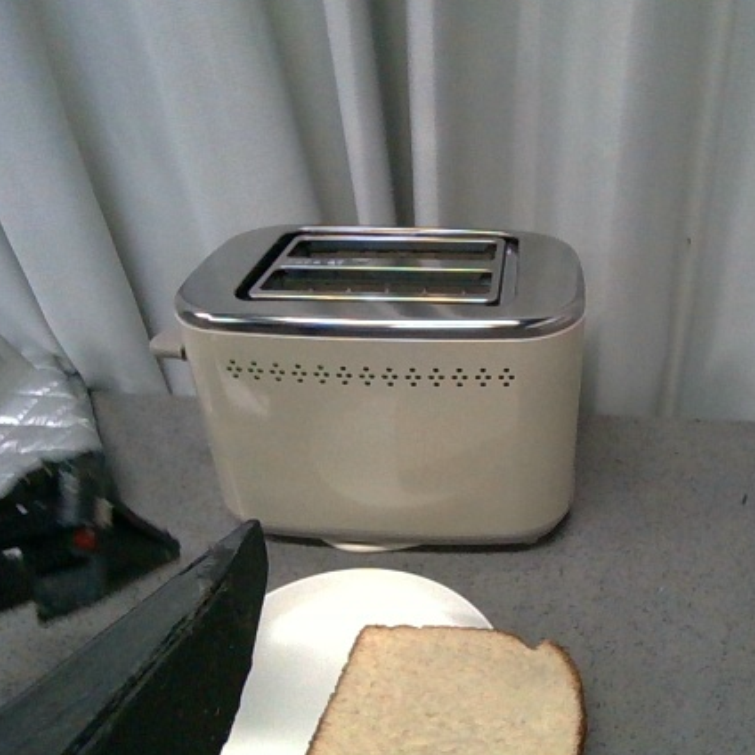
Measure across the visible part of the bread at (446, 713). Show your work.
True size ≈ 13.5 cm
Edges: (324, 713), (583, 713)
Size in the image = 583 − 324 = 259 px
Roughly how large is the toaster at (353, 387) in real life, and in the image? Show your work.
True size ≈ 23.5 cm
Edges: (196, 387), (579, 387)
Size in the image = 579 − 196 = 383 px
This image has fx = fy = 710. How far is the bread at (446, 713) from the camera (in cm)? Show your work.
Distance = focal length × true size / size in the image = 710 × 13.5 / 259 = 37.0 cm
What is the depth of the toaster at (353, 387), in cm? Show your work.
Distance = focal length × true size / size in the image = 710 × 23.5 / 383 = 43.6 cm
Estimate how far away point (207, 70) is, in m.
0.509
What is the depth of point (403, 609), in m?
0.444
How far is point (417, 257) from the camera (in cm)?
48.6
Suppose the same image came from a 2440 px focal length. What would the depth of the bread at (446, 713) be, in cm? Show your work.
Distance = focal length × true size / size in the image = 2440 × 13.5 / 259 = 127.2 cm
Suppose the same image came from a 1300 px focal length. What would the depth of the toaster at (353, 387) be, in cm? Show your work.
Distance = focal length × true size / size in the image = 1300 × 23.5 / 383 = 79.8 cm
